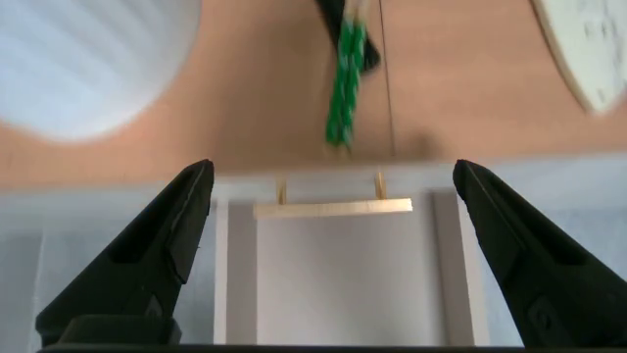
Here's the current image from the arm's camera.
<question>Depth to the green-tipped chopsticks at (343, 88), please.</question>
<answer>I'd estimate 7.0 in.</answer>
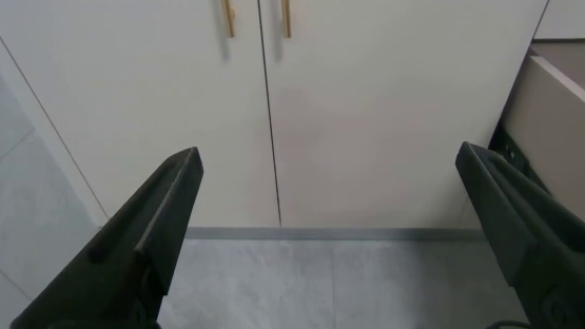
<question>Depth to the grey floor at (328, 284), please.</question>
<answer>I'd estimate 30.0 in.</answer>
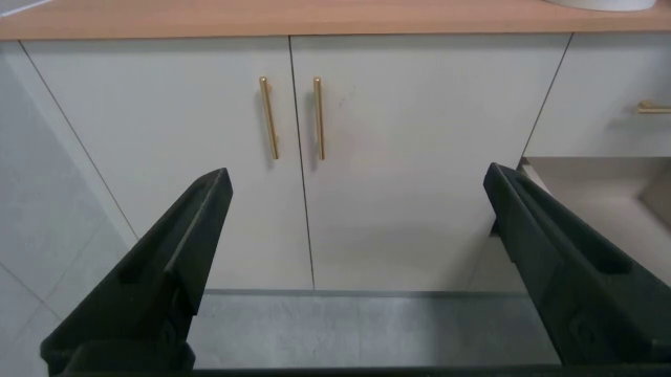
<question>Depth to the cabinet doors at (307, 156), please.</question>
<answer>I'd estimate 23.6 in.</answer>
